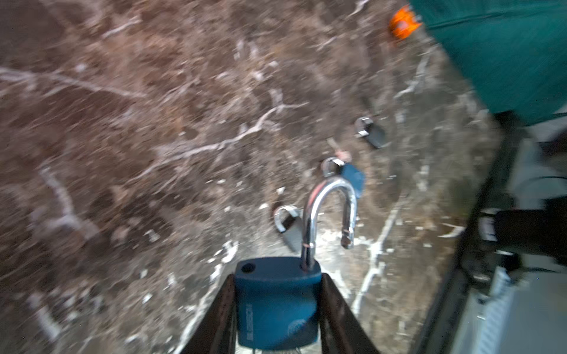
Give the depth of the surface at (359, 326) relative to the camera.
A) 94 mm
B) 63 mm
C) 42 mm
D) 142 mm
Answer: B)
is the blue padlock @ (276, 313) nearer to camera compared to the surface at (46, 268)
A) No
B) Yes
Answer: B)
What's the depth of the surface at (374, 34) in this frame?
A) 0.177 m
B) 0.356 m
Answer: B)
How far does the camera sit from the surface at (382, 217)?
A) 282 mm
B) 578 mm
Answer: A)
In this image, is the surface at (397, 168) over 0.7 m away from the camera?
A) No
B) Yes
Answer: A)
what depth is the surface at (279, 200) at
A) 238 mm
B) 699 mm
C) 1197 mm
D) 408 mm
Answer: A)
